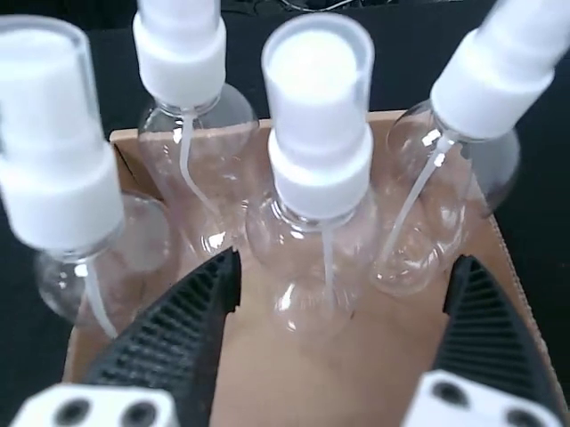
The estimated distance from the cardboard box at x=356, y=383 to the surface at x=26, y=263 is eighteen centimetres.
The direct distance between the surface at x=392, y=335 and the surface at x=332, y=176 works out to thirteen centimetres.
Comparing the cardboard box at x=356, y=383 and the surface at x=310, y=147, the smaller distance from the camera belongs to the surface at x=310, y=147.
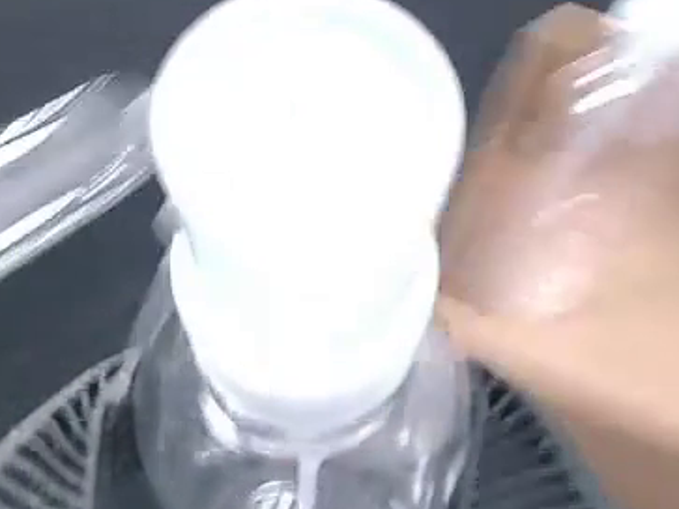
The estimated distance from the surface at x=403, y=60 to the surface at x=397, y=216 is one centimetre.
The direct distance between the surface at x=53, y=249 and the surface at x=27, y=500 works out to twenty centimetres.
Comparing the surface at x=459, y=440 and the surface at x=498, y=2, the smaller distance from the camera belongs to the surface at x=459, y=440.
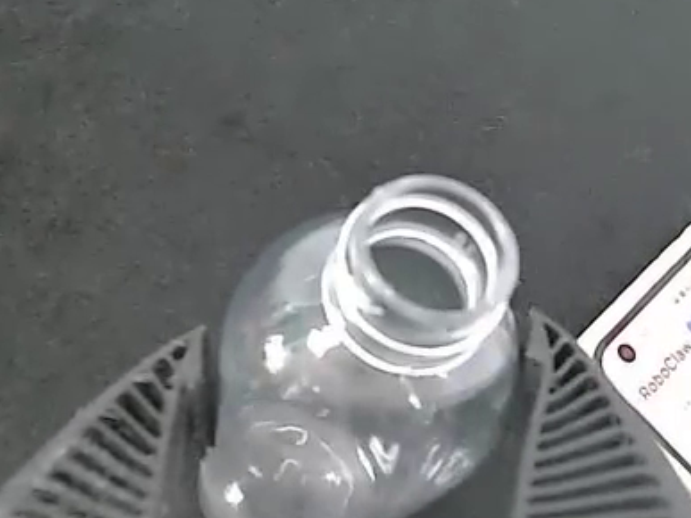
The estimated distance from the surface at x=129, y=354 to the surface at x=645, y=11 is twenty-one centimetres.
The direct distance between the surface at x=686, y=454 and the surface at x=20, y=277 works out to seventeen centimetres.
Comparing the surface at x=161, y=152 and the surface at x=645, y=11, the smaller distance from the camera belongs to the surface at x=161, y=152.
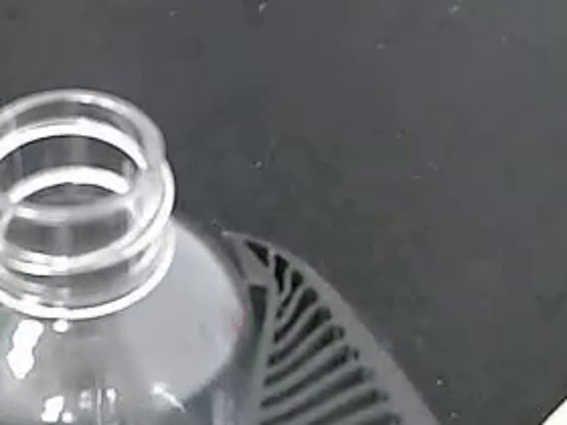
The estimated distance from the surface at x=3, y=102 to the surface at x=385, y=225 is ten centimetres.
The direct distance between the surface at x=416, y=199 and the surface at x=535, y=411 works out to six centimetres.
